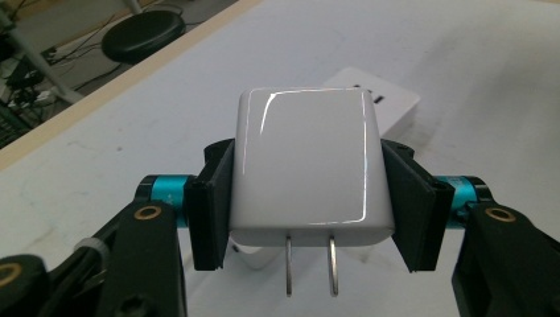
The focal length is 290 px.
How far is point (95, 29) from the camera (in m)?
2.120
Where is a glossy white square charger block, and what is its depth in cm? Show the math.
Position in the image: (309, 194)
Endpoints: (234, 167), (383, 167)
Apparent size = 383 − 234 = 149 px
True size ≈ 4.8 cm
Distance from the camera = focal length × true size ÷ apparent size = 290 × 4.8 ÷ 149 = 9.3 cm
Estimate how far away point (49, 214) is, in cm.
26.7
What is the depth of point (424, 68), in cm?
34.3
